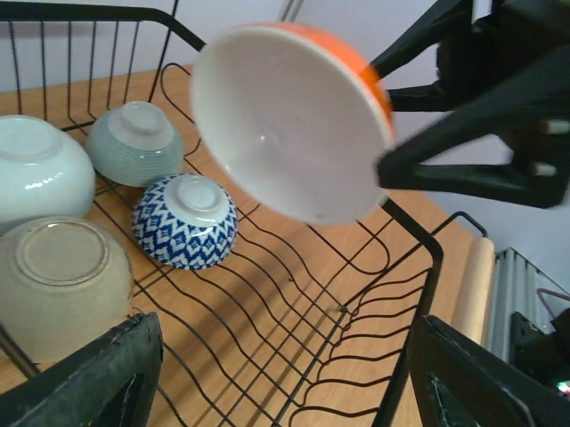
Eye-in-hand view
For this image, determine the depth of the held bowl at pixel <285, 120>.
A. 19.5 cm B. 28.3 cm
A
Does the gap between the lens and the point at <361, 357> exceed 80 cm?
A. Yes B. No
B
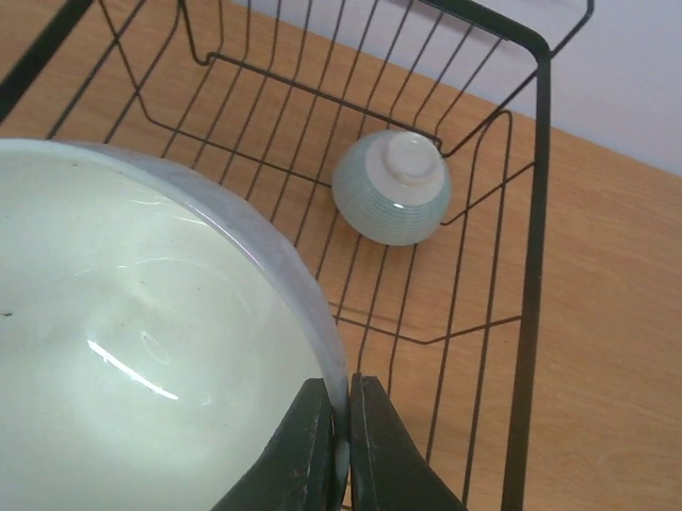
For this image, determine the depth of the pale green bowl at pixel <391, 188>.
A. 24.3 cm B. 34.3 cm
B
Does the gap between the lens and the glossy white bowl at pixel <139, 351> exceed 20 cm?
A. No B. Yes
A
